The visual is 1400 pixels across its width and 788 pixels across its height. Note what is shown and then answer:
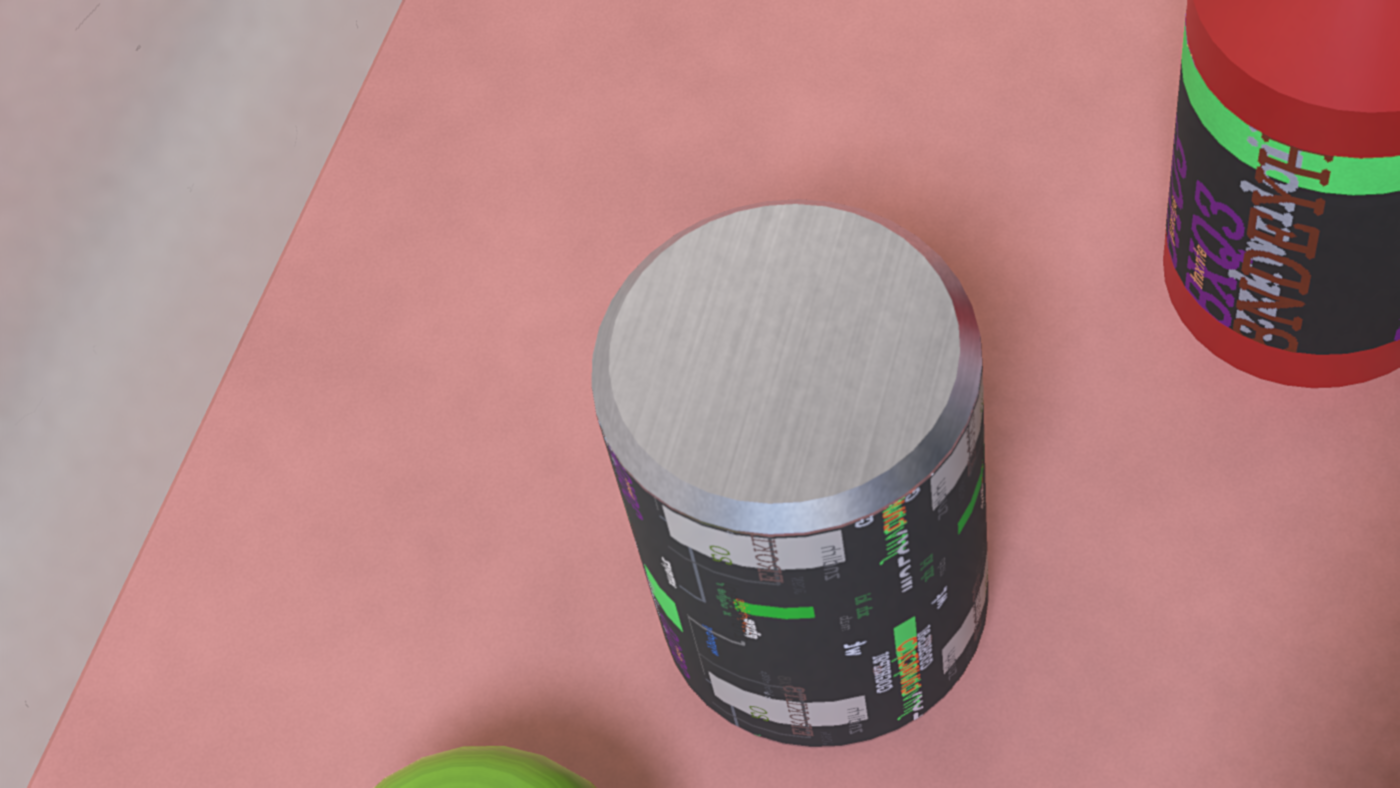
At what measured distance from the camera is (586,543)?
1.790 feet

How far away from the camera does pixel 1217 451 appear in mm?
538

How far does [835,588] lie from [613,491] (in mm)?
120

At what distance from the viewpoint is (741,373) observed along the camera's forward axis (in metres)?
0.435

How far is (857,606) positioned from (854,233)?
0.236 feet

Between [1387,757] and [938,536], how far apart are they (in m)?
0.123

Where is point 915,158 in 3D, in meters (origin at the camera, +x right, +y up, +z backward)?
(0.055, 0.060, -0.591)

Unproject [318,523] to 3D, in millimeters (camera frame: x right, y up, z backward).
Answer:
(-91, -31, -557)

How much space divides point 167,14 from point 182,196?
0.177 ft

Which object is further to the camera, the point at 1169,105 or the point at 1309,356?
the point at 1169,105

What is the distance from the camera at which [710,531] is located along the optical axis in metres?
0.427

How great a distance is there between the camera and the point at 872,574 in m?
0.441

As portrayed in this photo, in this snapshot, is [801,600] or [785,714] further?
[785,714]

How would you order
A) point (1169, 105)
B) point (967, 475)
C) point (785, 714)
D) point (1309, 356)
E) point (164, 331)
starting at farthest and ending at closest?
point (164, 331)
point (1169, 105)
point (1309, 356)
point (785, 714)
point (967, 475)

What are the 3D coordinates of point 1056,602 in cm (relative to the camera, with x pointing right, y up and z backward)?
(8.0, -4.7, -52.4)

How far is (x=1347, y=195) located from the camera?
478 millimetres

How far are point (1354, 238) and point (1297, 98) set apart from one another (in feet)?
0.152

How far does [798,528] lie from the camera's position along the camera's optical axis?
1.381 feet

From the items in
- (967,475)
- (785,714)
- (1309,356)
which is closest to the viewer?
(967,475)

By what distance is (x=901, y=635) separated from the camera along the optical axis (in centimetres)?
47.0

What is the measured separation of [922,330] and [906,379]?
0.011 m

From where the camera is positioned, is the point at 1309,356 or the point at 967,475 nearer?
the point at 967,475

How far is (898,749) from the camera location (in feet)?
1.674
